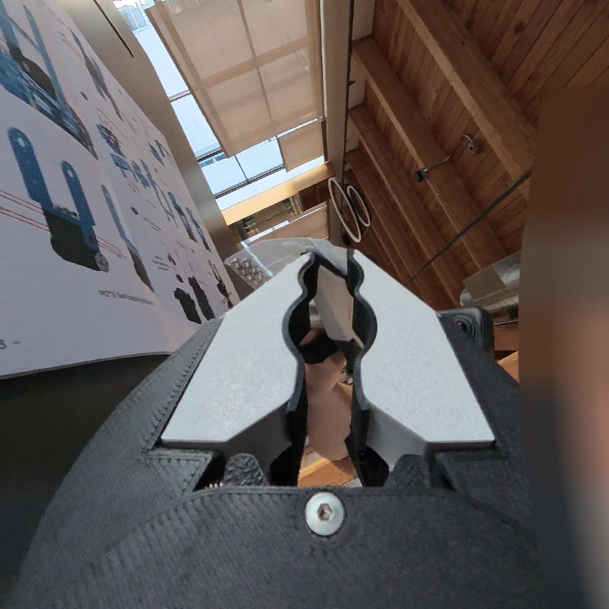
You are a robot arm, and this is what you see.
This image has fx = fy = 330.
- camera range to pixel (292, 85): 4.35 m
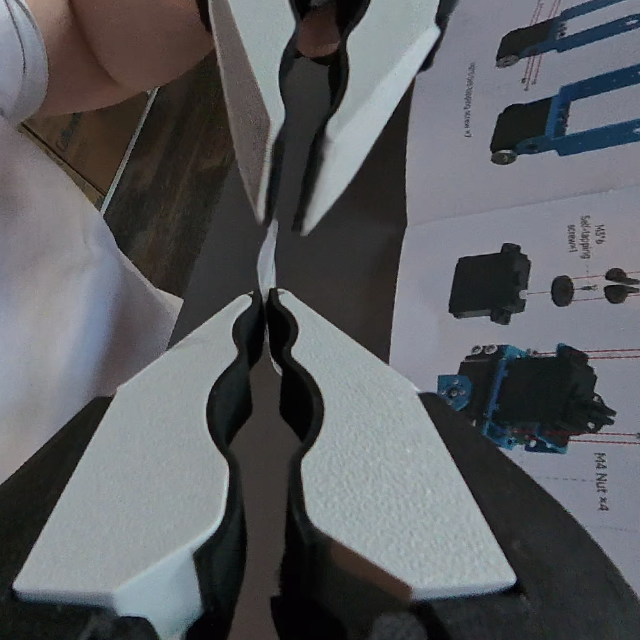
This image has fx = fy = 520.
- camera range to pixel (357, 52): 0.14 m
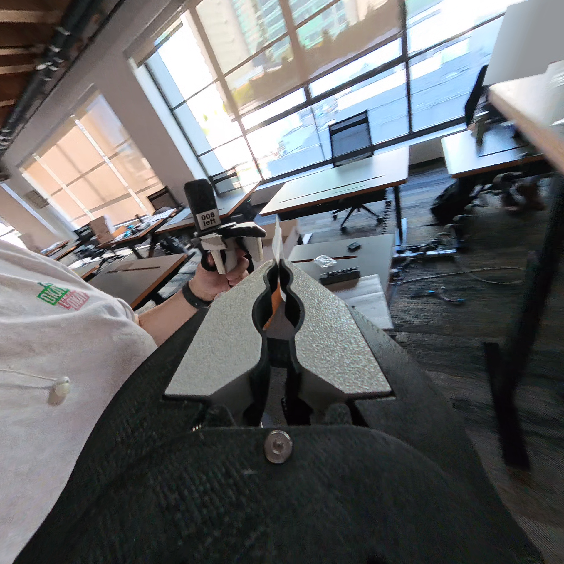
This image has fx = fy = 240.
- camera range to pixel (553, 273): 0.62 m
